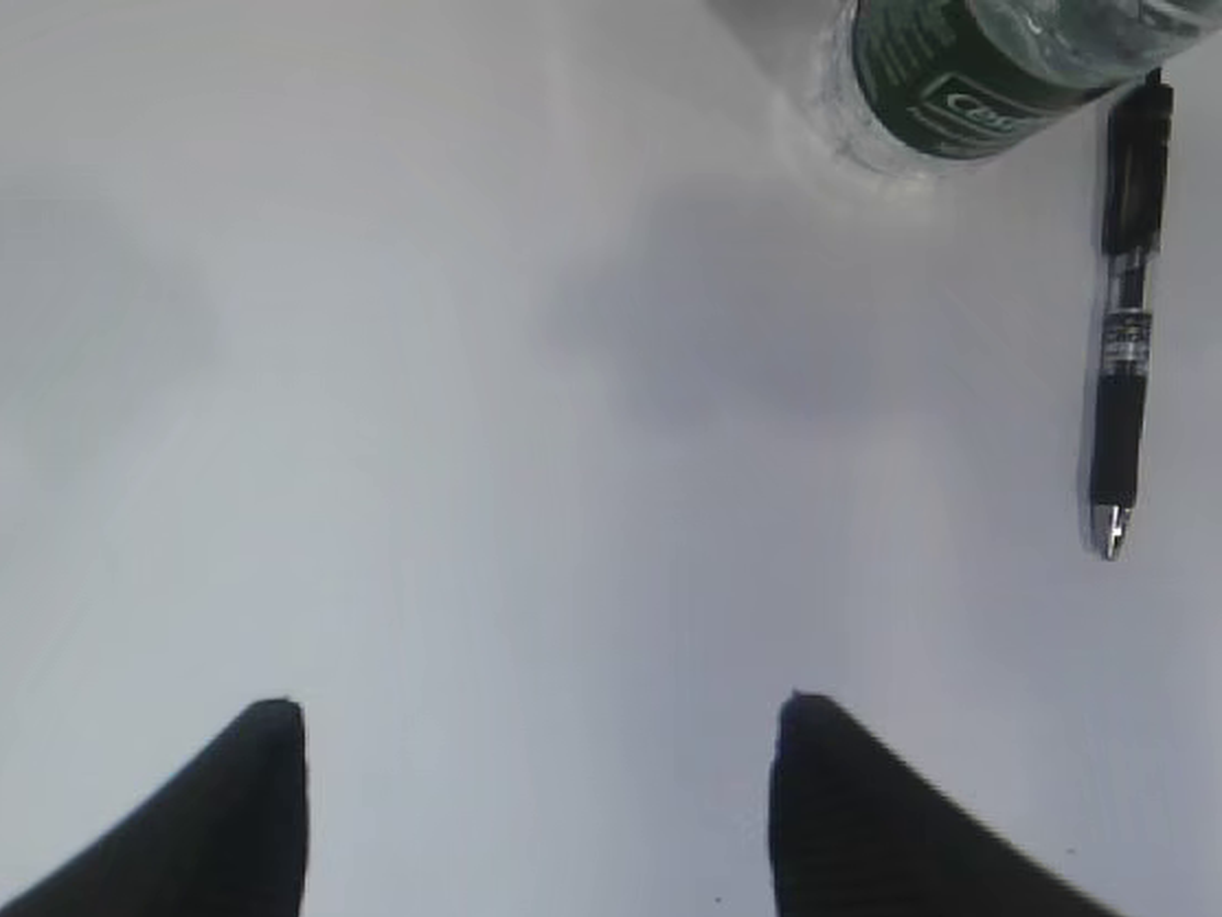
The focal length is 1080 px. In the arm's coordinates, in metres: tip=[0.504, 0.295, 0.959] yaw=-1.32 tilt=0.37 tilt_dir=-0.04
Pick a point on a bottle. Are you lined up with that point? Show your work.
Bottle: pixel (937, 86)
Where the gripper would land: (459, 598)
Error right in the picture ≈ 0.111 m
Error up in the picture ≈ 0.127 m
Picture right, in the arm's axes = (cos(yaw), sin(yaw)) = (cos(-1.32), sin(-1.32)) = (0.248, -0.969)
Picture up, in the arm's axes = (-sin(yaw), cos(yaw)) = (0.969, 0.248)
Move = error right × picture right + error up × picture up = 0.111 × (0.248, -0.969) + 0.127 × (0.969, 0.248) = (0.151, -0.076) m
New position = tip + move = (0.504, 0.295) + (0.151, -0.076) = (0.655, 0.219) m
Length of the move = √(0.151² + (-0.076)²) = 0.169 m
Lined up (within 0.02 m)? 0.169 ≥ 0.02, so no
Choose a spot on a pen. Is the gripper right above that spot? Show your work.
Pen: pixel (1141, 121)
Where the gripper would land: (459, 598)
Error right in the picture ≈ 0.198 m
Error up in the picture ≈ 0.138 m
Picture right, in the arm's axes = (cos(yaw), sin(yaw)) = (cos(-1.32), sin(-1.32)) = (0.248, -0.969)
Picture up, in the arm's axes = (-sin(yaw), cos(yaw)) = (0.969, 0.248)
Move = error right × picture right + error up × picture up = 0.198 × (0.248, -0.969) + 0.138 × (0.969, 0.248) = (0.183, -0.158) m
New position = tip + move = (0.504, 0.295) + (0.183, -0.158) = (0.687, 0.137) m
Length of the move = √(0.183² + (-0.158)²) = 0.242 m
Lined up (within 0.02 m)? 0.242 ≥ 0.02, so no
